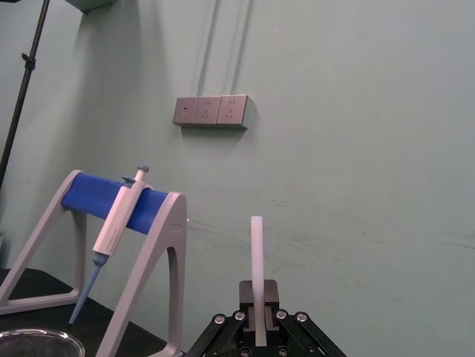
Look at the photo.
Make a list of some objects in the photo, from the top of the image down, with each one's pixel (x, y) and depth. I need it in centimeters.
1. pink wall socket: [206, 110], 87.9 cm
2. pink wall socket: [231, 111], 82.8 cm
3. pink wall socket: [184, 112], 92.4 cm
4. white pipette: [127, 198], 44.1 cm
5. blue and white pipette stand: [162, 217], 41.6 cm

